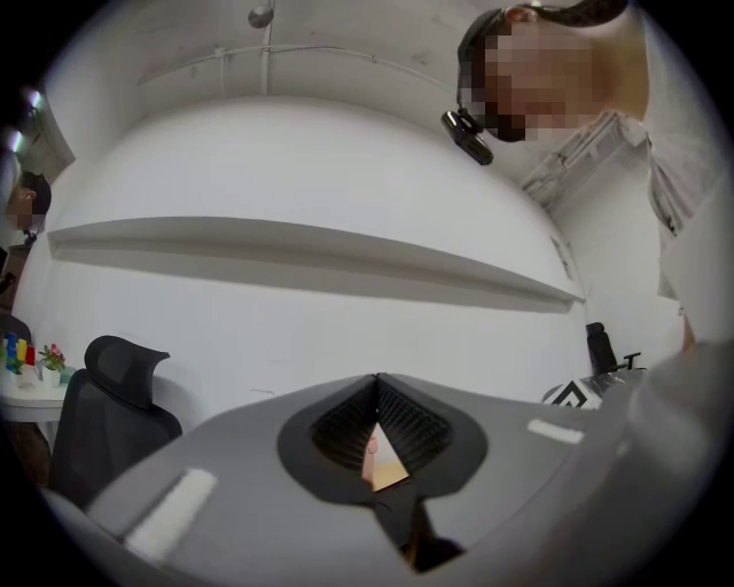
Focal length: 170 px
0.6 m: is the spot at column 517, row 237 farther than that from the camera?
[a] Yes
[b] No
[a]
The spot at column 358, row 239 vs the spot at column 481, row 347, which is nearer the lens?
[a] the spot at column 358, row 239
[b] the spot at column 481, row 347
[a]
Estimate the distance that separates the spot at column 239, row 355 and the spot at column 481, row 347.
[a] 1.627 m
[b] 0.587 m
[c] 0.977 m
[c]
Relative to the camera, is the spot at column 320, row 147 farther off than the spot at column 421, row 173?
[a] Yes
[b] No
[b]
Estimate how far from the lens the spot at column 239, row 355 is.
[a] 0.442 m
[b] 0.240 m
[a]
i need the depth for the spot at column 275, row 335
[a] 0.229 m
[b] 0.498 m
[b]
